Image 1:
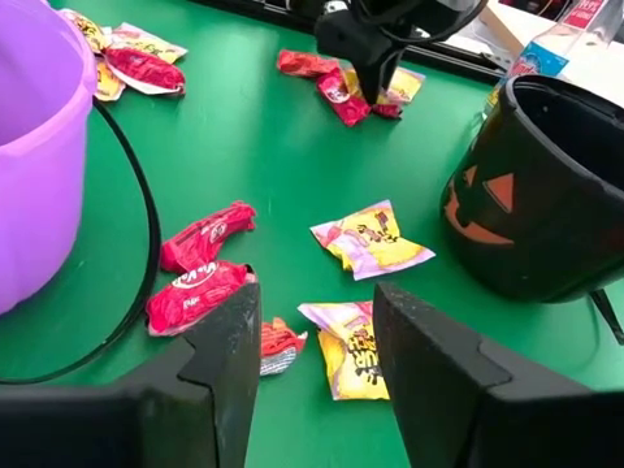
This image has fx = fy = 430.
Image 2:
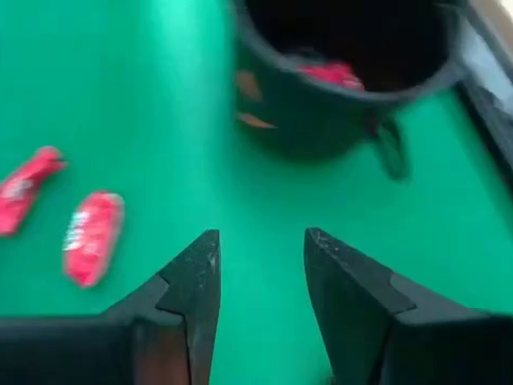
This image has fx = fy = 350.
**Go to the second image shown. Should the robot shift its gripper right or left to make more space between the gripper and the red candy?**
Right

